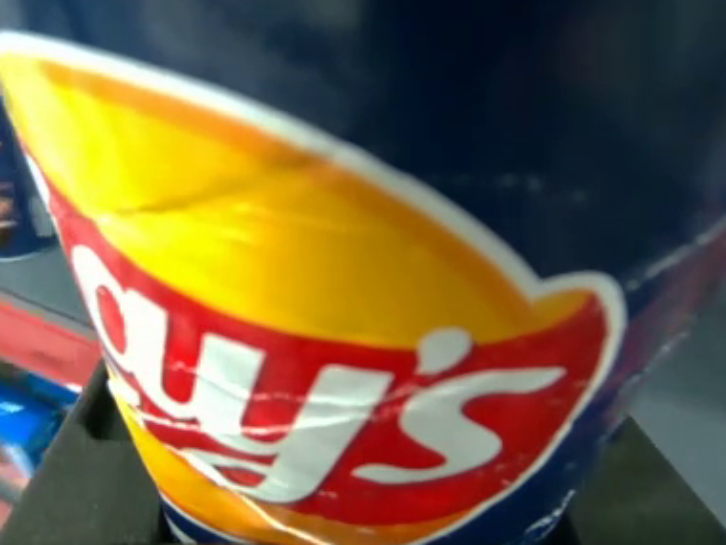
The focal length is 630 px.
Out of the point at (253, 542) and the navy chips can seen at (310, 213), which is closer in? Answer: The navy chips can seen at (310, 213).
